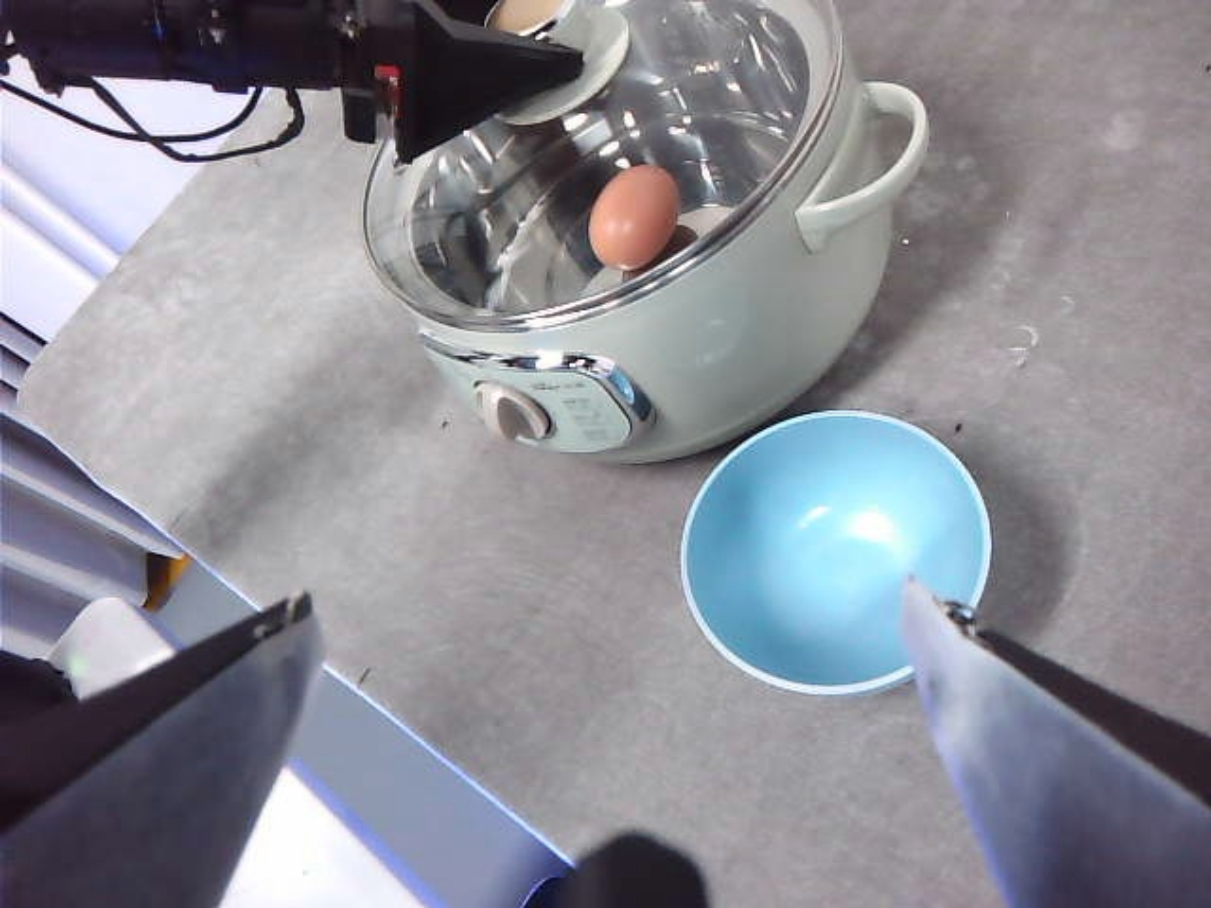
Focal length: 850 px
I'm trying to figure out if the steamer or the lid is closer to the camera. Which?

the steamer

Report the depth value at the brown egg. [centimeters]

about 42.9 centimeters

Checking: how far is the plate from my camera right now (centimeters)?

about 37.8 centimeters

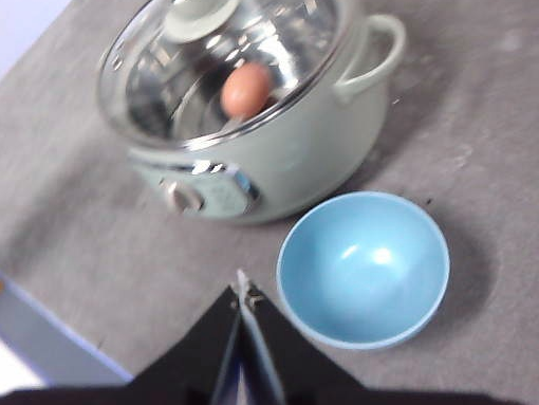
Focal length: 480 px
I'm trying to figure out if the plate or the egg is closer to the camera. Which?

the plate

